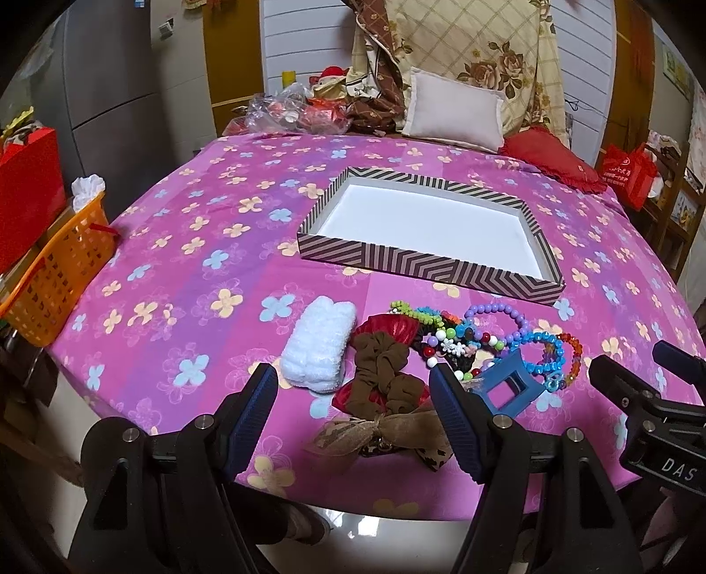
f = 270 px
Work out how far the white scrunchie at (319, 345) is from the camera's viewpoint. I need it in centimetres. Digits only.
20.3

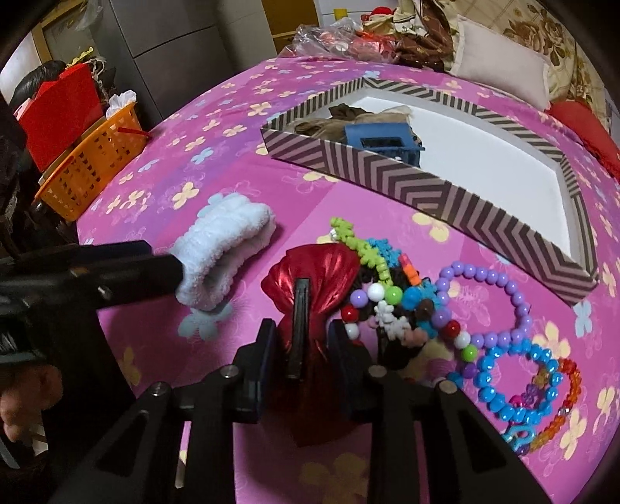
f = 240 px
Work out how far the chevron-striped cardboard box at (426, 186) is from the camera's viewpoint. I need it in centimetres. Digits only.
13.7

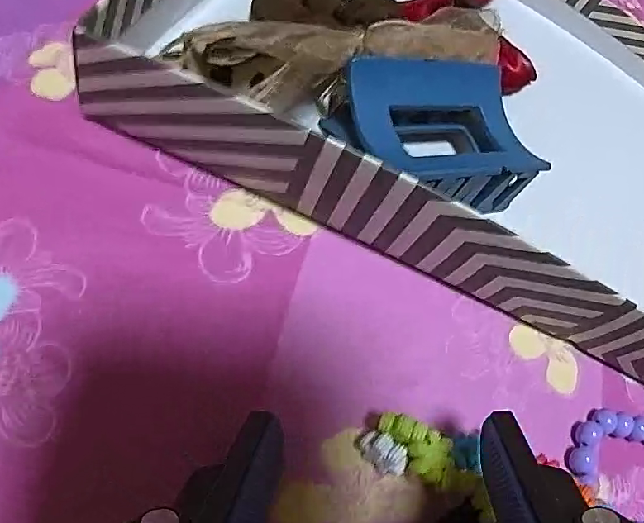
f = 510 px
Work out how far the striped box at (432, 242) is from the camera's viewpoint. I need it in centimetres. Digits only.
14.3

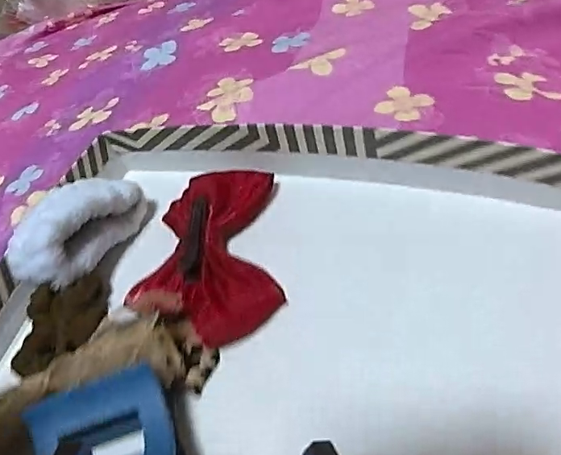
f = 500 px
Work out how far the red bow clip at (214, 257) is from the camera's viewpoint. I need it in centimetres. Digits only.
23.9

